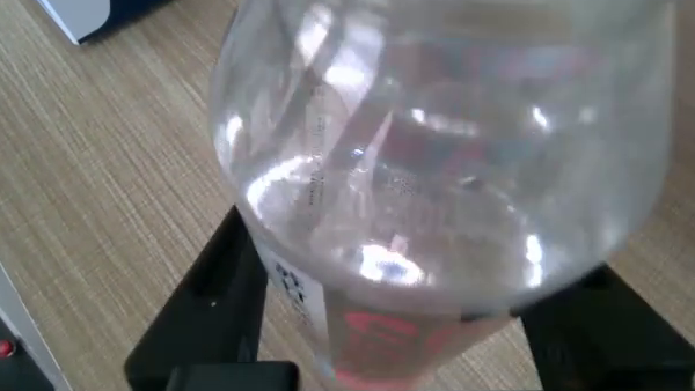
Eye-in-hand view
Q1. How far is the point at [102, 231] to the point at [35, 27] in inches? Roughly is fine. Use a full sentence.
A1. The straight-line distance between the point at [102, 231] and the point at [35, 27] is 7 in.

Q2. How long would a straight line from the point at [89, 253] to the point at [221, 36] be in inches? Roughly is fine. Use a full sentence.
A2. The point at [89, 253] and the point at [221, 36] are 6 in apart.

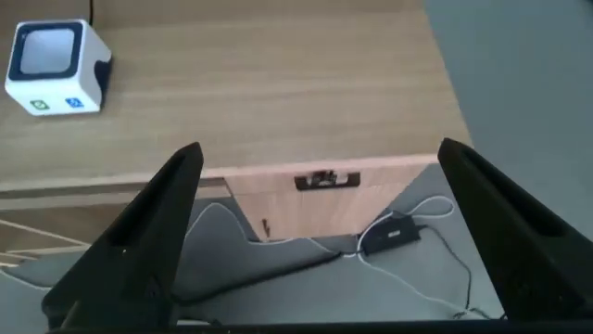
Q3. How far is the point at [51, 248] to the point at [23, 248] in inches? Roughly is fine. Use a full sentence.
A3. The straight-line distance between the point at [51, 248] and the point at [23, 248] is 3 in.

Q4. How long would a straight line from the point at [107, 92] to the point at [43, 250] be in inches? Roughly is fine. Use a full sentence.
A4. The point at [107, 92] and the point at [43, 250] are 31 in apart.

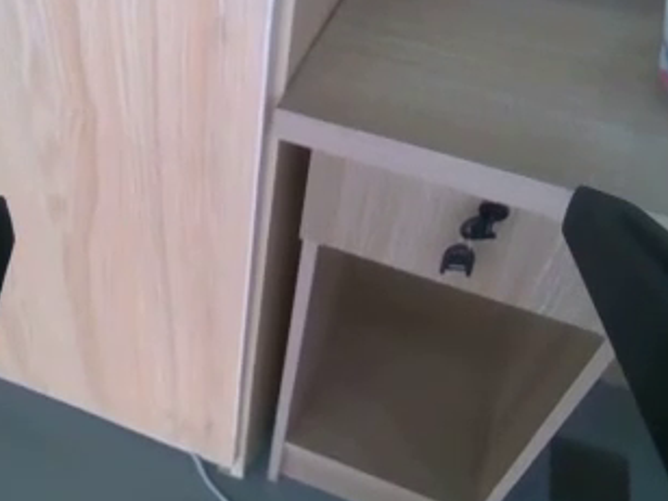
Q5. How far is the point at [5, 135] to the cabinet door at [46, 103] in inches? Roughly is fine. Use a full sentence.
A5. The straight-line distance between the point at [5, 135] and the cabinet door at [46, 103] is 3 in.

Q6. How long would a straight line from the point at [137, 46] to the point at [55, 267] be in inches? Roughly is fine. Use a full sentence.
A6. The point at [137, 46] and the point at [55, 267] are 13 in apart.

